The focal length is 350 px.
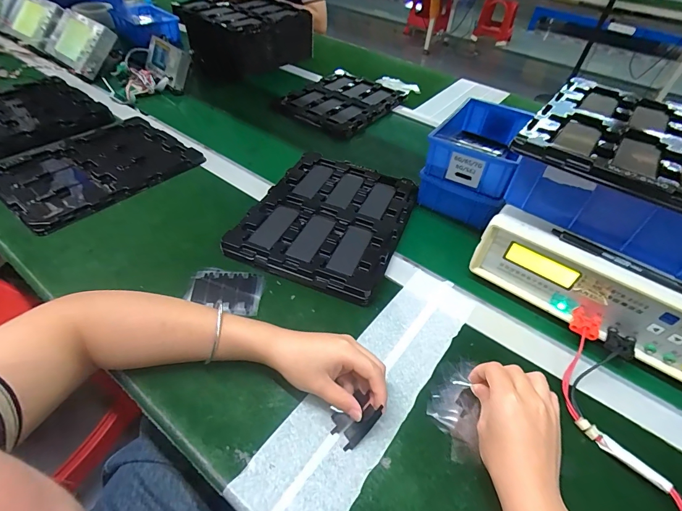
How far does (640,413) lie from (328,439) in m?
0.332

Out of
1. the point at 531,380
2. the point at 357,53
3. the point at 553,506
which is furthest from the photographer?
the point at 357,53

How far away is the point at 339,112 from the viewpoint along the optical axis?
84.0 cm

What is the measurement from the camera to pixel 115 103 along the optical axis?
2.521 ft

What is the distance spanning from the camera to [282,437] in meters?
0.333

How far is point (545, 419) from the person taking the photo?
297mm

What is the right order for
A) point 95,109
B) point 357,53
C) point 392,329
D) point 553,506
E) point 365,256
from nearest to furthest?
point 553,506, point 392,329, point 365,256, point 95,109, point 357,53

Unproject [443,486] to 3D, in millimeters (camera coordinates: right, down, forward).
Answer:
(92, 207, 315)

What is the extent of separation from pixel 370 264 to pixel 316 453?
0.766ft

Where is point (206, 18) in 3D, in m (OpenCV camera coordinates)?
(-0.371, -0.656, 0.972)

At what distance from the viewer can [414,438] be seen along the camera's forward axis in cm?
34.1

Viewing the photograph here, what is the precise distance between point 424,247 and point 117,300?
1.472ft

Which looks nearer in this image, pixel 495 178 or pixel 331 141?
pixel 495 178

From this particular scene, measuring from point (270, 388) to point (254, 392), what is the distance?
1.7cm

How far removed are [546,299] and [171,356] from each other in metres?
0.438

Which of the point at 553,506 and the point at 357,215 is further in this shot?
the point at 357,215

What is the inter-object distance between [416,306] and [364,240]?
11.7cm

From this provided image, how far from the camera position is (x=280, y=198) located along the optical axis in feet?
1.834

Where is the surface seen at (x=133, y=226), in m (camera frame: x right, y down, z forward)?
(-0.313, -0.044, 0.530)

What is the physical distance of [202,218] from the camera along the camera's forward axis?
0.552m

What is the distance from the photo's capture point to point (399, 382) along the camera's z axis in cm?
38.0

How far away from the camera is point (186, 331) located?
0.344 meters
